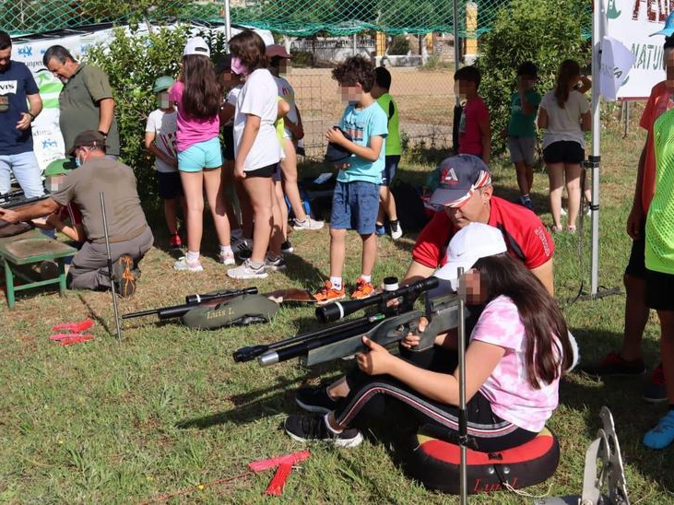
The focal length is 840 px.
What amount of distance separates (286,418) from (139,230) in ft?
9.74

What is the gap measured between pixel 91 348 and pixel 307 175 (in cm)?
610

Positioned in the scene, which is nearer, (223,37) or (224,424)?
(224,424)

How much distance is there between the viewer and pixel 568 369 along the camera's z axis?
3525 mm

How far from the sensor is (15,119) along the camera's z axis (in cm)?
757

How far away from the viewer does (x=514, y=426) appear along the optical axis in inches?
134

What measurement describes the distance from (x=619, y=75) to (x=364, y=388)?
2.84 metres

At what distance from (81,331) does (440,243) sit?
292 cm

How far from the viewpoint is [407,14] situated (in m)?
12.2

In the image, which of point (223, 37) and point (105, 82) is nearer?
point (105, 82)

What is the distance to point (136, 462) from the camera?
3901 mm

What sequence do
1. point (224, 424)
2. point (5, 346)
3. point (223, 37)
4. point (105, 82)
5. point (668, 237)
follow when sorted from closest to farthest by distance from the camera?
point (668, 237) < point (224, 424) < point (5, 346) < point (105, 82) < point (223, 37)

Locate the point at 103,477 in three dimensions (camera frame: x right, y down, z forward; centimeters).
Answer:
(-102, 99, 375)

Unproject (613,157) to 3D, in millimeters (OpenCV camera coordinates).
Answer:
(4171, -1439, 12491)

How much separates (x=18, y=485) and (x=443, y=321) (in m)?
2.04

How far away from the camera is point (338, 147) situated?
610 centimetres

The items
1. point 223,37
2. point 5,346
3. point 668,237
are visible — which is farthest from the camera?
point 223,37

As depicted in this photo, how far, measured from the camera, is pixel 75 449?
3993 mm

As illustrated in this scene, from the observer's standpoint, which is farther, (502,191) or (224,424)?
(502,191)

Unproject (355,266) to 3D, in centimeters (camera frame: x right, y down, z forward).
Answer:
(16, 12, 708)

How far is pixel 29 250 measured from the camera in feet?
20.9

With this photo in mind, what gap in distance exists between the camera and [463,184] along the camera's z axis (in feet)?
11.7

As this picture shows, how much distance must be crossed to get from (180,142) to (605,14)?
3.50 m
